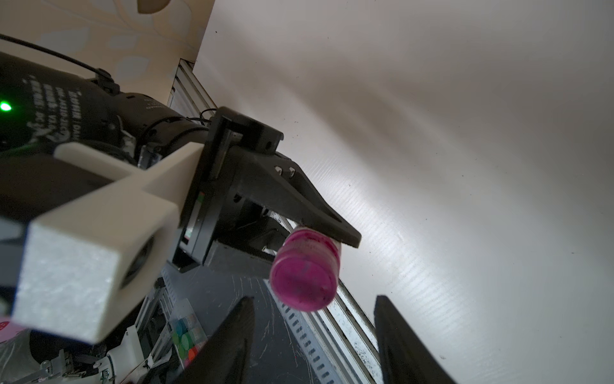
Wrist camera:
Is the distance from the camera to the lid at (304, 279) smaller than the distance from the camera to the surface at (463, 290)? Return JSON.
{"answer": true}
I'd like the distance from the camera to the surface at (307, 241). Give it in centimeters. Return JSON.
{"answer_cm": 11.0}
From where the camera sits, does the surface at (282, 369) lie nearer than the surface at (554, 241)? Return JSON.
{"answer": false}
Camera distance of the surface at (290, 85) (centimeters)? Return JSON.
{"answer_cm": 32.8}
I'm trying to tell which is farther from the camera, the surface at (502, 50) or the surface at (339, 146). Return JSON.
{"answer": "surface at (339, 146)"}
